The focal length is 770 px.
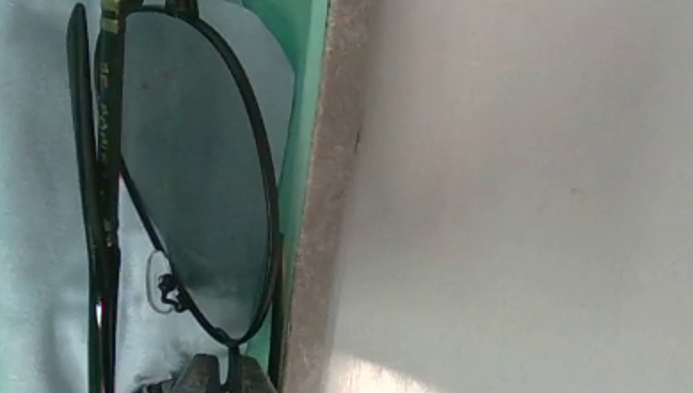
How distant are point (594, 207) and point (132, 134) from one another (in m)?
0.080

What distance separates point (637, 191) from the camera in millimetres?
122

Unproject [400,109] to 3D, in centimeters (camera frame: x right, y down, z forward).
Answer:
(0.8, -1.4, 13.5)

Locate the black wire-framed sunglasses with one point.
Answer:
[192, 192]

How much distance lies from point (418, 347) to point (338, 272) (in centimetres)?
2.1

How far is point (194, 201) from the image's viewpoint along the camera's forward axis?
14.3 centimetres

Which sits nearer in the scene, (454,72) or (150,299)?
(454,72)

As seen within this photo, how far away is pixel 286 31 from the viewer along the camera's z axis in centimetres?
13.4

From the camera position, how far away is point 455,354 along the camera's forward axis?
0.141 meters

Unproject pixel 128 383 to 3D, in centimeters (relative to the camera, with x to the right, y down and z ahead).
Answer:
(-4.6, 3.9, 15.3)

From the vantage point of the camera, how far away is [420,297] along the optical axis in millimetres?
142

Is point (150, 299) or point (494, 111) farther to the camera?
point (150, 299)

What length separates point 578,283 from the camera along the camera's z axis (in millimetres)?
129

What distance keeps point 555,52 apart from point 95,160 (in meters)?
0.079

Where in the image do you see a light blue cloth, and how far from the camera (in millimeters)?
(43,210), 143 millimeters

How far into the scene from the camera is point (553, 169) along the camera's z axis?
127mm

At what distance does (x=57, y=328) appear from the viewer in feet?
0.498
